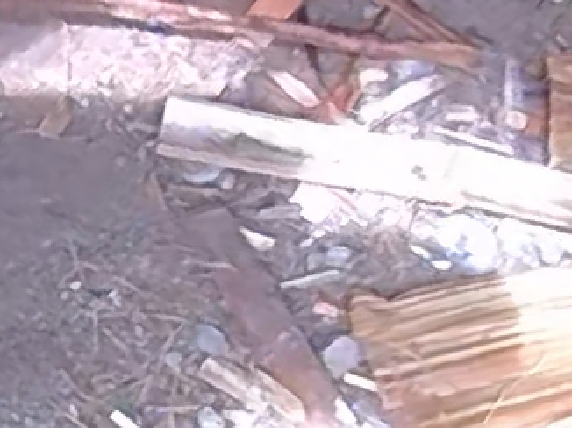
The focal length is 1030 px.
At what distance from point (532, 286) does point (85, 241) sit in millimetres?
429

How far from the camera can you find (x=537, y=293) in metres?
0.989

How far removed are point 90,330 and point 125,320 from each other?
34 mm

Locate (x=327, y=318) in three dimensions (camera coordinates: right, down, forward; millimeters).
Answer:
(38, 98, 975)

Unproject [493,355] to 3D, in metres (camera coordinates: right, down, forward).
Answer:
(0.187, 0.128, 0.945)

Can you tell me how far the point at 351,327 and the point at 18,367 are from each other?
0.307m

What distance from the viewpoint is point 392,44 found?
116.2cm

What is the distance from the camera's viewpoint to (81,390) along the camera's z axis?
90.6cm

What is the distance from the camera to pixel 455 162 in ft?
3.533

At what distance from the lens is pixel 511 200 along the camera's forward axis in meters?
1.067

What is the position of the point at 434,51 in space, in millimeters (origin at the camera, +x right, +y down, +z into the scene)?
(162, -179, 1164)

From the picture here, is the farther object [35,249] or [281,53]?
[281,53]

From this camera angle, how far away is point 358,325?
959mm

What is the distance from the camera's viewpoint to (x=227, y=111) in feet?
3.430

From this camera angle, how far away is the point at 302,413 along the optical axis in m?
0.907

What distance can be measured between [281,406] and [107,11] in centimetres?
47.7

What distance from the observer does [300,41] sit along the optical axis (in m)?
1.129

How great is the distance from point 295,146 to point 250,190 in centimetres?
6.4

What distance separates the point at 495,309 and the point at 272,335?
211mm
